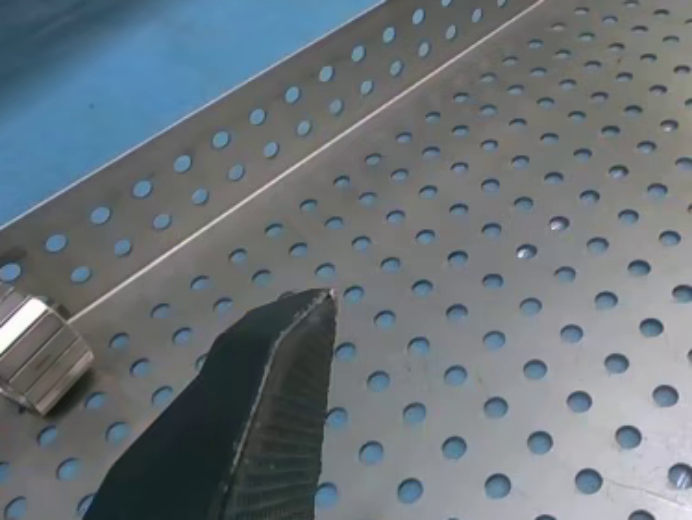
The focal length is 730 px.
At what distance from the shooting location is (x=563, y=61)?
278 millimetres

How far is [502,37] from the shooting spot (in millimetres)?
299

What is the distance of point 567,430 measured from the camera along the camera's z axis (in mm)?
172

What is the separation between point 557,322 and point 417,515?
0.213 ft

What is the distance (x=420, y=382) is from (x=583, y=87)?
13.9 cm

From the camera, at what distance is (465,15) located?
28.8 cm

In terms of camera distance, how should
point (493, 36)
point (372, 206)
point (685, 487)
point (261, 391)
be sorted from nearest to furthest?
point (261, 391)
point (685, 487)
point (372, 206)
point (493, 36)

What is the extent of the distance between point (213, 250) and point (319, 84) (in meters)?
0.068

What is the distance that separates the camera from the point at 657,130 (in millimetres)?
239

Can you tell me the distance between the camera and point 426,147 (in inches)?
10.25

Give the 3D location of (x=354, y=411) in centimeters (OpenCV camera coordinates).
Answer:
(0.2, 4.0, 19.2)

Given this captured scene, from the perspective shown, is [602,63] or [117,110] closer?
[602,63]

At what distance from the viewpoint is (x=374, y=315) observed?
21.3 cm

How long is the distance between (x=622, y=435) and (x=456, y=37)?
0.180m

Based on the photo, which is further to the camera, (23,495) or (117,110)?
(117,110)

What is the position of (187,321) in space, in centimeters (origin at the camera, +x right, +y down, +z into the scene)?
(-4.8, 1.9, 22.9)

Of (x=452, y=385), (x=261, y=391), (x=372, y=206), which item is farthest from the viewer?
(x=372, y=206)

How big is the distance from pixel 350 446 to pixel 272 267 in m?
0.072

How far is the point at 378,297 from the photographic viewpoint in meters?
0.218

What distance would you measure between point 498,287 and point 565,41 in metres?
0.133

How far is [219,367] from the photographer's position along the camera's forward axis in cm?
8.0

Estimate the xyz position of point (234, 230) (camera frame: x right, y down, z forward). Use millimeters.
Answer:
(-37, -10, 251)

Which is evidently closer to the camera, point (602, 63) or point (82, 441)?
point (82, 441)
